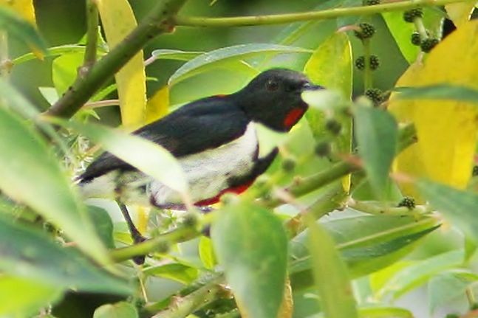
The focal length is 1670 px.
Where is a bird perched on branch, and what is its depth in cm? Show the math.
Position in the image: (207, 144)
Opposite edges: (88, 195), (318, 86)
Size in the image = sqrt((318 - 88)**2 + (195 - 86)**2) = 255 px
Physical size ~ 9.6 cm
Depth = focal length * physical size / size in the image = 1670 * 9.6 / 255 = 62.9 cm
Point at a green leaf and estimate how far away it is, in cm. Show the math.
Position in the image: (362, 243)
Opposite edges: (291, 264), (436, 224)
Size in the image = sqrt((436 - 291)**2 + (264 - 224)**2) = 150 px
Physical size ~ 4.2 cm
Depth = focal length * physical size / size in the image = 1670 * 4.2 / 150 = 46.8 cm
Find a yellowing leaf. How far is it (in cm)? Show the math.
Position in the image: (332, 77)
Opposite edges: (330, 36), (346, 191)
Size in the image = sqrt((346 - 330)**2 + (191 - 36)**2) = 156 px
Physical size ~ 4.4 cm
Depth = focal length * physical size / size in the image = 1670 * 4.4 / 156 = 47.1 cm
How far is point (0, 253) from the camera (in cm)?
31.9
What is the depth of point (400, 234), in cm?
45.9
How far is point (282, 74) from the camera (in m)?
0.70
